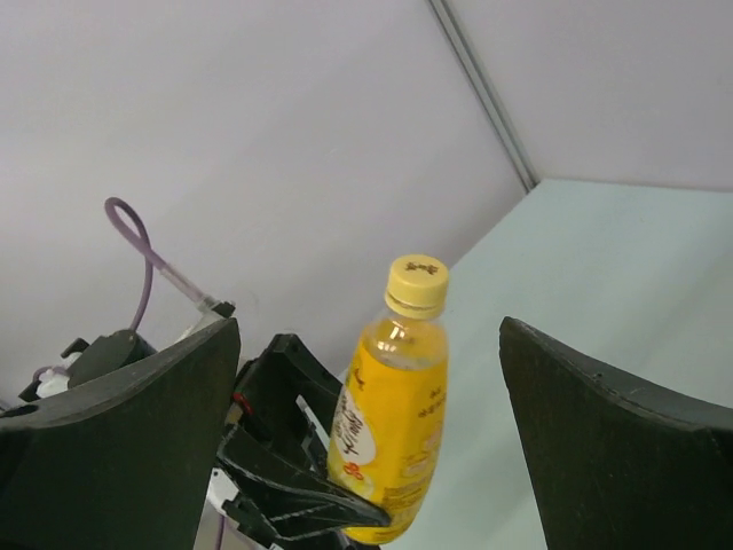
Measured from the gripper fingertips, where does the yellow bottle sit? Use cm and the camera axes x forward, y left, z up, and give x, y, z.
(9.6, -1.2, -5.6)
